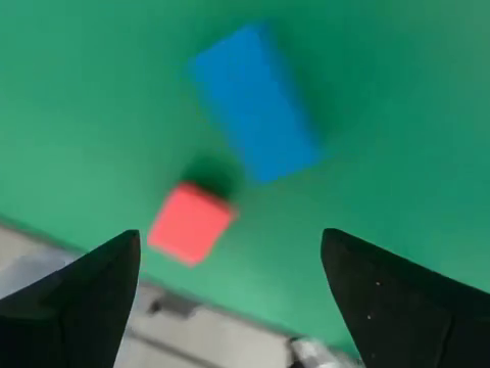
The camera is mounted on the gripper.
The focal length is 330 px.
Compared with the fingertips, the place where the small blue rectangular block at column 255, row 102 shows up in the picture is higher.
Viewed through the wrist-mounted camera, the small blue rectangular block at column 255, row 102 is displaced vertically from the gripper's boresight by 4.0 centimetres up.
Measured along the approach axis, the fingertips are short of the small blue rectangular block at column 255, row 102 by 4.3 centimetres.
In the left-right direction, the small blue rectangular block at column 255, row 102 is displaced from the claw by 1.4 centimetres to the right.
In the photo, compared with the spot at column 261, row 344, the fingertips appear higher.
